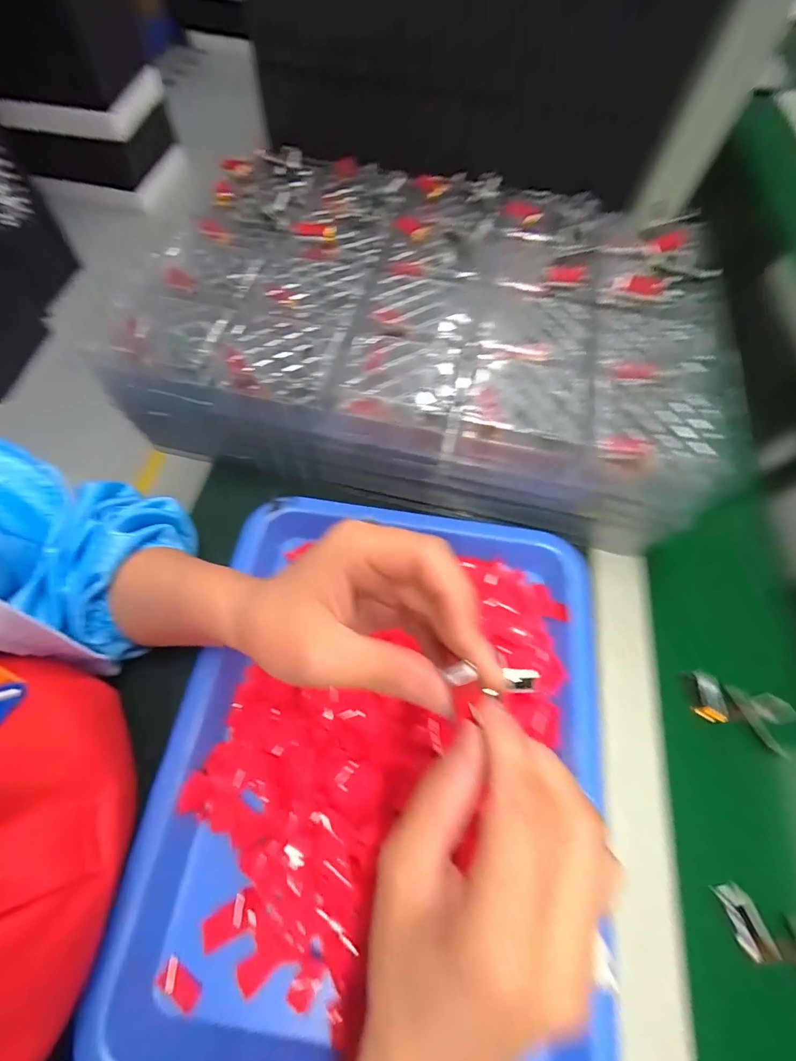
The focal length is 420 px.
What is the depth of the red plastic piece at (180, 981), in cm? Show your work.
Edges: (161, 968), (198, 1004)
Physical size ≈ 2.7 cm
Size in pixels = √((198 − 161)² + (1004 − 968)²) = 52 px
Distance = focal length × physical size ÷ size in pixels = 420 × 2.7 ÷ 52 = 21.8 cm
